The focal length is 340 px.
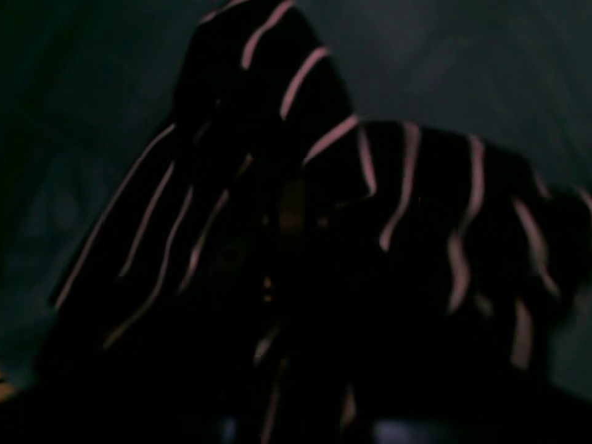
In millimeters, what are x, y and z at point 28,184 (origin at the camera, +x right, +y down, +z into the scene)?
(-210, -29, 267)

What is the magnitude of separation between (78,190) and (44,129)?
0.068 meters

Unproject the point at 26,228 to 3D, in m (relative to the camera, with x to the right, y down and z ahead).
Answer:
(-0.206, 0.005, 0.259)

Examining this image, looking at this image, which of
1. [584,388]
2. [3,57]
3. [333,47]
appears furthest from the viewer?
[3,57]

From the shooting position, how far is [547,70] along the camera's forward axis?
0.180 meters

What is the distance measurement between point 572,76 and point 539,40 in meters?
0.028

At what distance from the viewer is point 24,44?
298mm

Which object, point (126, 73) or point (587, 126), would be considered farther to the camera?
point (126, 73)

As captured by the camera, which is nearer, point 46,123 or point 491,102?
point 491,102

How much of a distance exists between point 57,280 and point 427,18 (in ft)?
0.994

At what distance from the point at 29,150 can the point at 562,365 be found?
0.377 m

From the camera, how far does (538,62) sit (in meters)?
0.183

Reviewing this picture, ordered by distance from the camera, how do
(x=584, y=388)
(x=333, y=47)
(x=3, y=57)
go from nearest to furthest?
(x=584, y=388)
(x=333, y=47)
(x=3, y=57)

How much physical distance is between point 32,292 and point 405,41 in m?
0.307

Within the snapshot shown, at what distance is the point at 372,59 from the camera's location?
0.205 meters

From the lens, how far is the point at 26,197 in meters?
0.265

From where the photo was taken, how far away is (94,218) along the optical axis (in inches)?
9.64

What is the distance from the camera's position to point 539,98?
7.01 inches

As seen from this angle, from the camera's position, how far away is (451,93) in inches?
7.48

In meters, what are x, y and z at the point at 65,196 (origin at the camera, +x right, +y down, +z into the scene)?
(-0.173, -0.019, 0.255)

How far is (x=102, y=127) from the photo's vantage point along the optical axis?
258 millimetres

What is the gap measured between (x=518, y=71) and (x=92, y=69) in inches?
11.87

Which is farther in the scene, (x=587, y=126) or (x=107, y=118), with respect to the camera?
(x=107, y=118)
